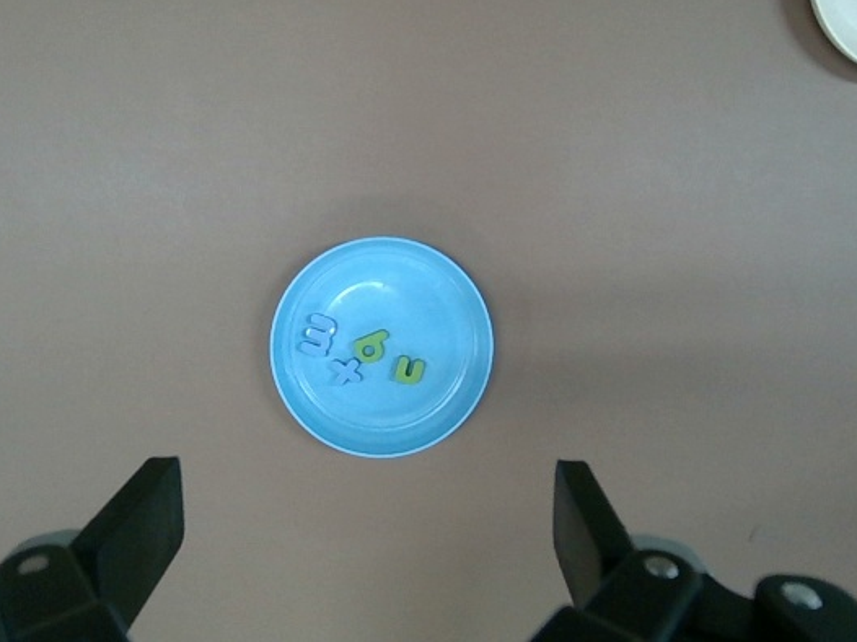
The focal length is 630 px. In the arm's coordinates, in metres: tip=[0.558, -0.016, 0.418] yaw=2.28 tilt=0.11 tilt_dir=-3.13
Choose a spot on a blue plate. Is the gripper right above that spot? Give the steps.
Blue plate: at (382, 331)
Where the gripper would land: (366, 323)
Gap right in the picture ≈ 0.015 m
Gap up in the picture ≈ -0.007 m
Picture right, in the arm's axes = (cos(yaw), sin(yaw)) = (cos(2.28), sin(2.28)) = (-0.651, 0.759)
Picture up, in the arm's axes = (-sin(yaw), cos(yaw)) = (-0.759, -0.651)
Move = gap right * picture right + gap up * picture up = 0.015 * (-0.651, 0.759) + (-0.007) * (-0.759, -0.651) = (-0.004, 0.016) m
New position = tip + move = (0.558, -0.016) + (-0.004, 0.016) = (0.554, 0.000) m
Distance to move = sqrt((-0.004)^2 + 0.016^2) = 0.016 m
Lined up (within 0.02 m)? 0.016 < 0.02, so yes
